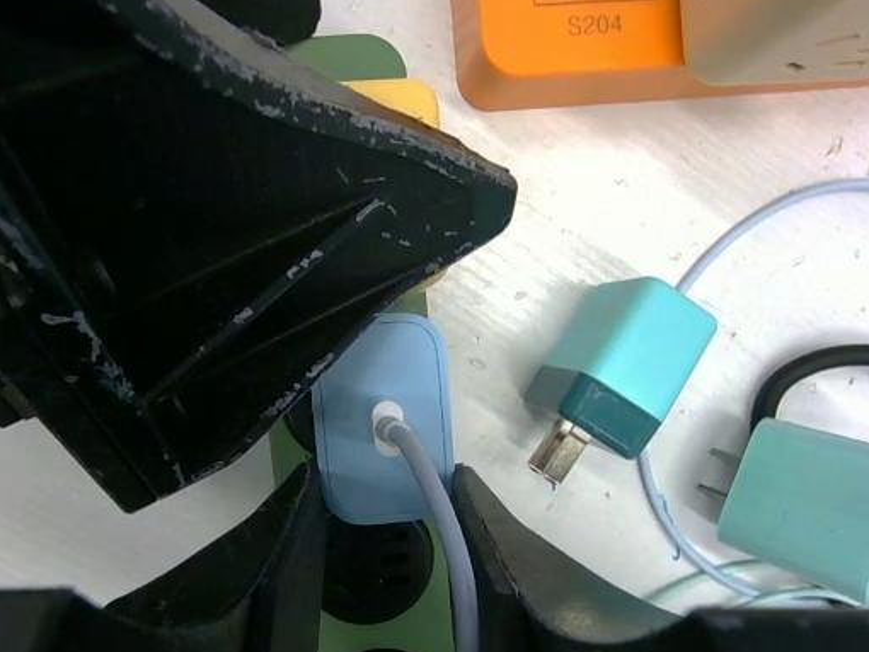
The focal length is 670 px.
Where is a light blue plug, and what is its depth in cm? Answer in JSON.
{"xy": [820, 503], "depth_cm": 18.3}
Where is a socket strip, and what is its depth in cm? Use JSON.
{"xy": [748, 33], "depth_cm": 14.7}
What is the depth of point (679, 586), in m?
0.226
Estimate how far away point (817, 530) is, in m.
0.182
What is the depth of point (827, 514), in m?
0.180
